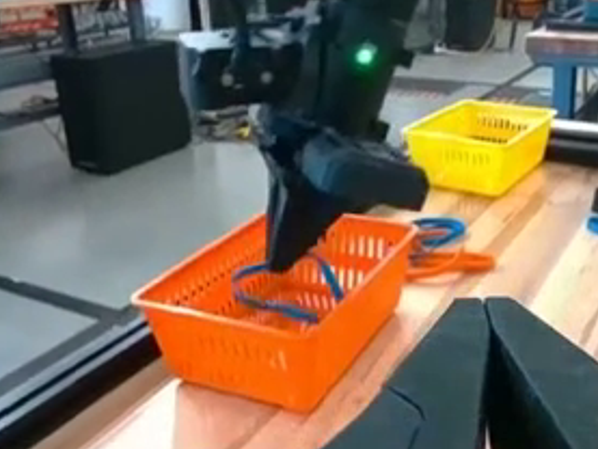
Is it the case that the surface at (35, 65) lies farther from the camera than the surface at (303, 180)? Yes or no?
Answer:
Yes
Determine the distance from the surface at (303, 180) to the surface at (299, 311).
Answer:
The straight-line distance between the surface at (303, 180) and the surface at (299, 311) is 0.124 m.
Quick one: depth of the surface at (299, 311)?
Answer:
The image puts the surface at (299, 311) at a depth of 0.473 m.
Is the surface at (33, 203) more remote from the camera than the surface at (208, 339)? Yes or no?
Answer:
Yes
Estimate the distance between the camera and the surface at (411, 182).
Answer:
Along the camera's viewing axis, the surface at (411, 182) is 0.322 m out.
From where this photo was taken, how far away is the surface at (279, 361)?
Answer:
The distance from the camera to the surface at (279, 361) comes out to 0.361 m.
